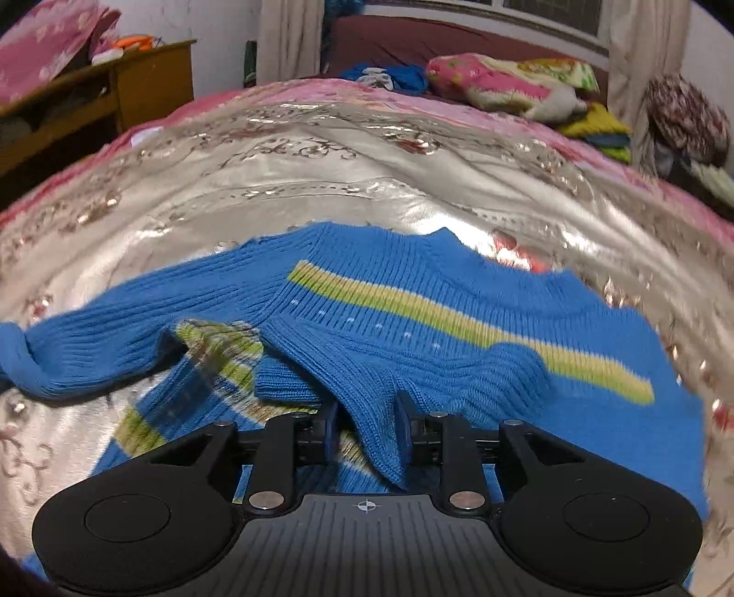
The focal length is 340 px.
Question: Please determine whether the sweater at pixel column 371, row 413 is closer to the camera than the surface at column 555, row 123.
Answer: Yes.

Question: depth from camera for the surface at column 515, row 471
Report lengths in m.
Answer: 0.068m.

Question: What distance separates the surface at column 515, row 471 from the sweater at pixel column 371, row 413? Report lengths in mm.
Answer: 66mm.

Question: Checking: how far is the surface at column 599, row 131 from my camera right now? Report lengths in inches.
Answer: 41.8in.

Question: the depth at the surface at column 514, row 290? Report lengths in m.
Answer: 0.241m.

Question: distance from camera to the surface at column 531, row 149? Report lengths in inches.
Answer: 20.4in.

